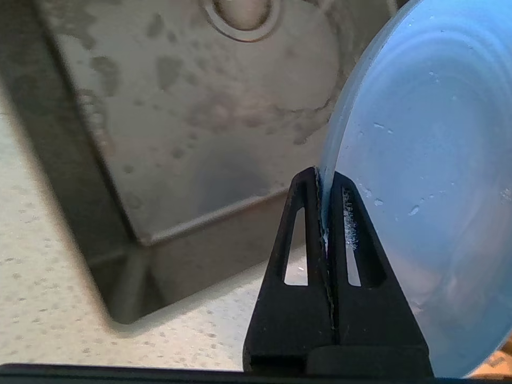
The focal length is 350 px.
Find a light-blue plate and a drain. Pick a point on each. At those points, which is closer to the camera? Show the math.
Light-blue plate: pixel (453, 123), depth ≈ 17.6 cm
Drain: pixel (244, 19), depth ≈ 45.7 cm
Depths: 17.6 < 45.7
Answer: light-blue plate
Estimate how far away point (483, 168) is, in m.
0.195
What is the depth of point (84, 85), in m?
0.389
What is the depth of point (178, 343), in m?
0.247
